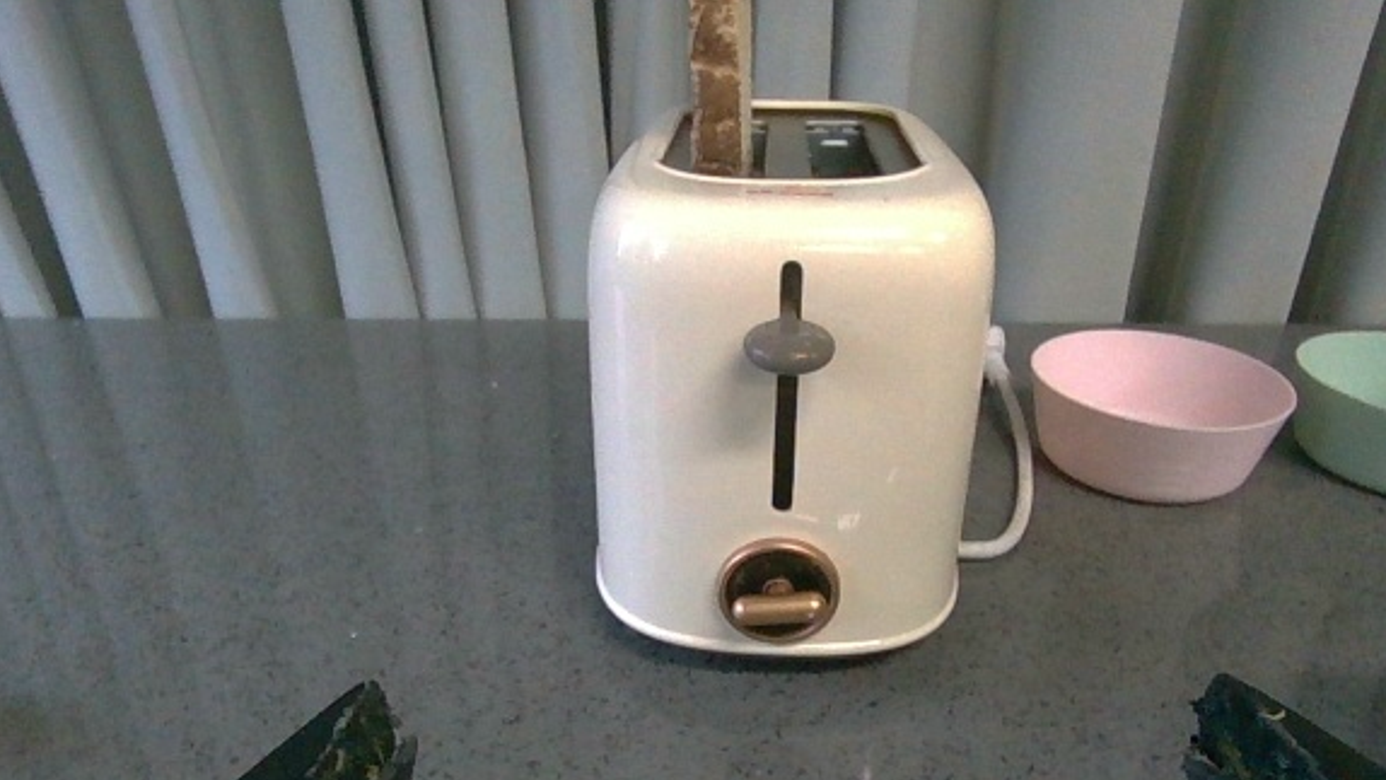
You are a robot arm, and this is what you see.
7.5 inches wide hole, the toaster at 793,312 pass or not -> Yes.
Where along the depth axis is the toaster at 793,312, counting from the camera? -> 26.7 centimetres.
